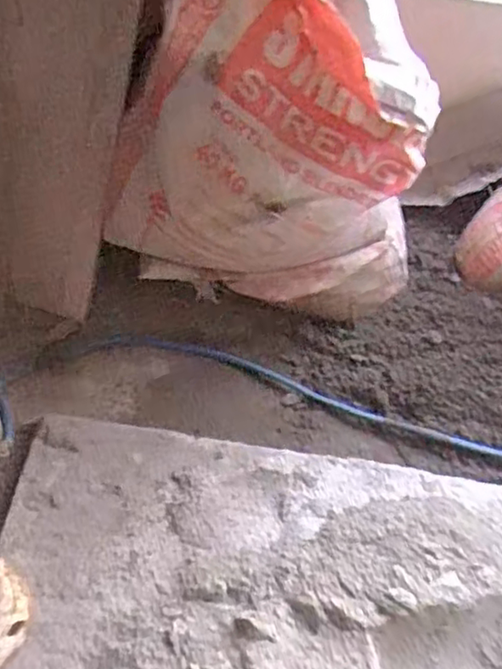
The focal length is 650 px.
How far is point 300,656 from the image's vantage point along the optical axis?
597 mm

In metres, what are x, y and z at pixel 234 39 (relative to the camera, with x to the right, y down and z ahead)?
(-0.015, -0.273, 0.580)

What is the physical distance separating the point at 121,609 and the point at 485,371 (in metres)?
0.50

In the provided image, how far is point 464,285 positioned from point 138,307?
445 mm

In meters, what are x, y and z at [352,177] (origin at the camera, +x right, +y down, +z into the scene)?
(0.102, -0.158, 0.645)

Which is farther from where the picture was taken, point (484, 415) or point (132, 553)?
point (484, 415)

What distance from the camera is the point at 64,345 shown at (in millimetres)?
822

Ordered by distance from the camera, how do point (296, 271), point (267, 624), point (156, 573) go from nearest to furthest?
point (267, 624) → point (156, 573) → point (296, 271)

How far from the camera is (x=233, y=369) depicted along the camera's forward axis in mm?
825

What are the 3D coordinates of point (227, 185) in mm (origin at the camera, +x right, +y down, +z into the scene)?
(-24, -151, 645)

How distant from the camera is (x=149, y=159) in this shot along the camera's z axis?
0.68m

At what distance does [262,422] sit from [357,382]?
12.9 centimetres

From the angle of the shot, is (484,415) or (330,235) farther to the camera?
(484,415)

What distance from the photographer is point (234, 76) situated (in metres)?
0.58

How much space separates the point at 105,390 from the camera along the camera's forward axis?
0.80 m

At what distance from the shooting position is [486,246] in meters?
0.88

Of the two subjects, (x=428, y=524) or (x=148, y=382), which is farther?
(x=148, y=382)

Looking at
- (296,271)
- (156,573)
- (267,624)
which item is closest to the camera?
(267,624)

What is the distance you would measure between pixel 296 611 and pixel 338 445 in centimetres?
21.7

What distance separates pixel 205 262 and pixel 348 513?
31.2 centimetres

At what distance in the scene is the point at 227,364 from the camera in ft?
2.71

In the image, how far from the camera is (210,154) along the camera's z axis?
63.8cm

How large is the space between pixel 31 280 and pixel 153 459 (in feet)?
0.93
